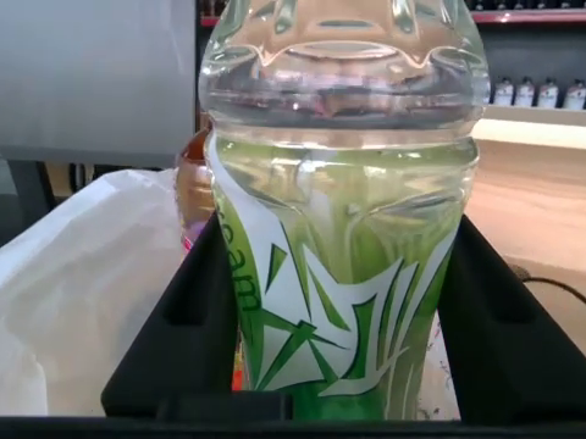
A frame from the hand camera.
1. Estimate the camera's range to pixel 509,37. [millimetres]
1559
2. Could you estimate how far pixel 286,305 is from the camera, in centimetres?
8.9
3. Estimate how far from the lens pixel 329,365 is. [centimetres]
9.3
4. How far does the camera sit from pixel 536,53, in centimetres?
154.2
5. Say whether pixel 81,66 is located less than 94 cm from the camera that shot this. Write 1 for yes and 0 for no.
1
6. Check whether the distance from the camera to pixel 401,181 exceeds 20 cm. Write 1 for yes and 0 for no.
0
